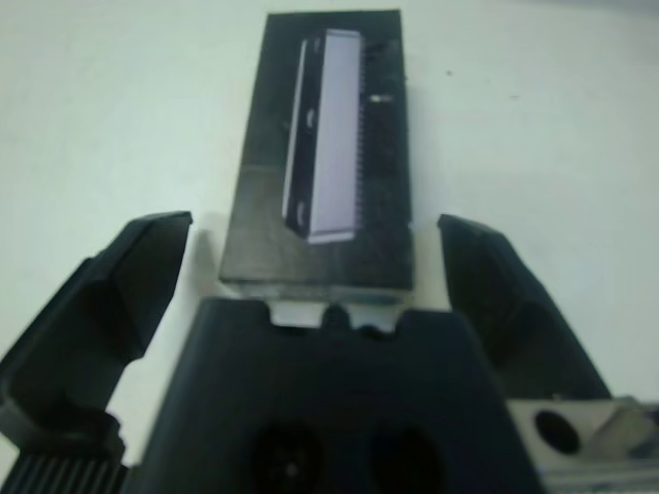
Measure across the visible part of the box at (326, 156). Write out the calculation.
Physical span ~ 5.6 cm
Endpoints: (242, 156), (407, 156)
Span in the image = 407 - 242 = 165 px
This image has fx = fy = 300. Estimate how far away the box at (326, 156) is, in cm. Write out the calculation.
Distance from the camera = focal length * physical span / span in the image = 300 * 5.6 / 165 = 10.2 cm
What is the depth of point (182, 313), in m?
0.110
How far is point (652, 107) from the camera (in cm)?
13.3
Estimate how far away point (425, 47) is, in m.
0.154
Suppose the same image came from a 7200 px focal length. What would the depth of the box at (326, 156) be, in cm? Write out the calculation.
Distance from the camera = focal length * physical span / span in the image = 7200 * 5.6 / 165 = 244.4 cm
